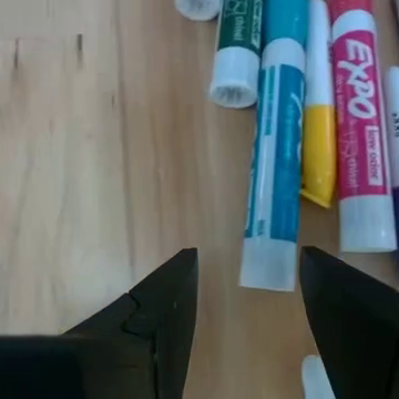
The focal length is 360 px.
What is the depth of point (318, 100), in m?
0.135
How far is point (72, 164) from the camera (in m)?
0.140
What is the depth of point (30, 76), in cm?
14.8
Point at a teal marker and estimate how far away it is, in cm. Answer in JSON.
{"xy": [273, 177], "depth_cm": 12.2}
